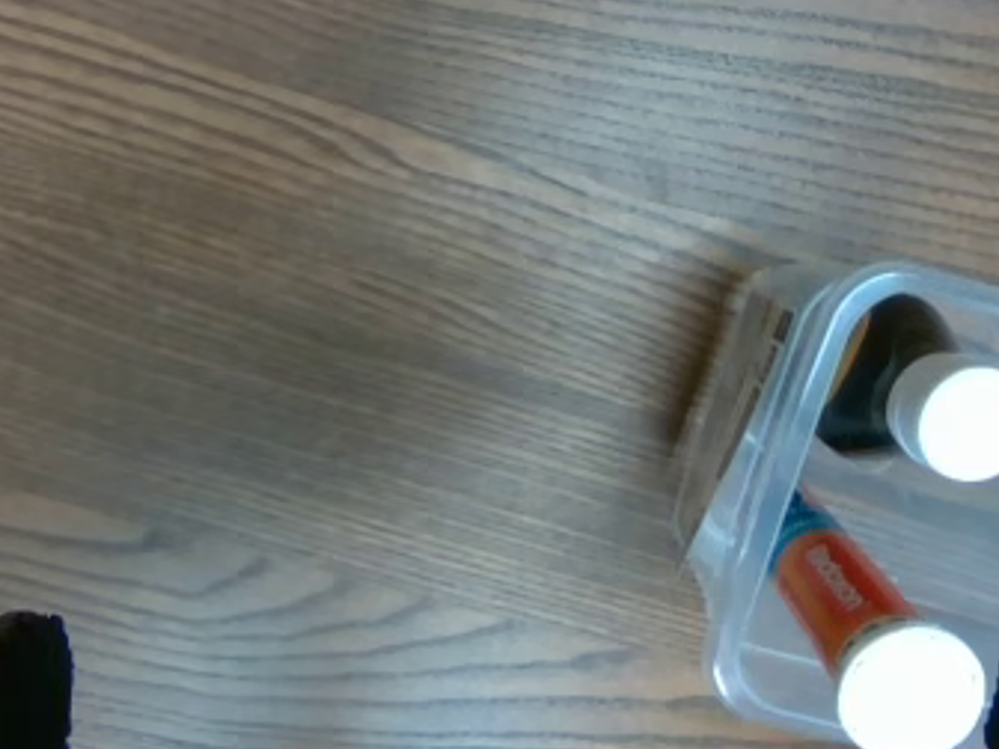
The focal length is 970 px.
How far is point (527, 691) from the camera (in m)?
0.367
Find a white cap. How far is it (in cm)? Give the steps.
Pixel: (955, 402)
Edge pixels: (934, 467), (985, 366)
Span in pixels = sqrt((985 - 934)^2 + (467 - 366)^2) = 113 px
Real span: about 2.8 cm
Depth = focal length * real span / span in pixels = 970 * 2.8 / 113 = 24.0 cm
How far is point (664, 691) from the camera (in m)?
0.372
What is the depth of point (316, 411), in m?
0.340
